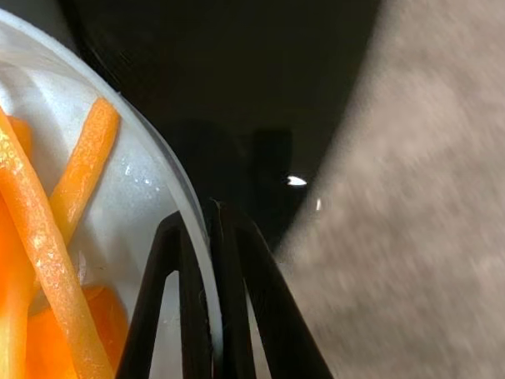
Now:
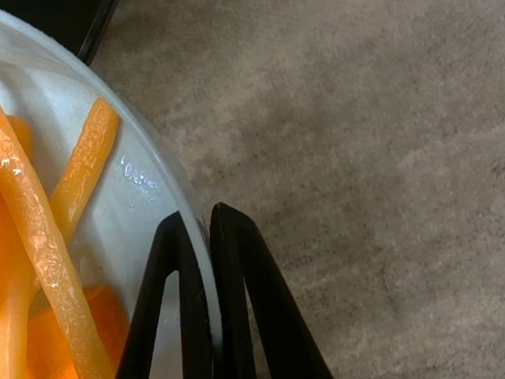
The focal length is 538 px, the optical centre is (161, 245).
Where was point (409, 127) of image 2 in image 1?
[487, 232]
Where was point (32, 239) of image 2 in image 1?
moved
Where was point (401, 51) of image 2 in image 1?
[481, 159]
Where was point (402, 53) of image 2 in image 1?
[482, 161]
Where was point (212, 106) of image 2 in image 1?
hidden
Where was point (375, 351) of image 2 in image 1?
out of view
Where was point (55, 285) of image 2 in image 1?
moved
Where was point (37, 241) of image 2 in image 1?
moved
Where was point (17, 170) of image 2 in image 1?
moved
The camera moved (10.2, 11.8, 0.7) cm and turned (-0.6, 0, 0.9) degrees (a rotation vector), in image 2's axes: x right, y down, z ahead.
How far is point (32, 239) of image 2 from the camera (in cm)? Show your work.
In image 1: it moved, so can't triangulate
Depth: about 11.7 cm
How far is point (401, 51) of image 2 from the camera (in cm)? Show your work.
In image 1: (481, 159)
Lens distortion: small
With the camera's turn undone = (481, 159) rotated by (0.6, 0, -0.9) degrees = (480, 148)
Parallax in y = 148 - 51 = 97 px
Pixels from centre = 148 - 245 = -97 px
Depth = (focal length * move down - pixels from centre * move ahead) / parallax = (538 * 11.8 - (-97) * 0.7) / 97 = (6348.4 - (-67.9)) / 97 = 6416.3 / 97 = 66.1 cm
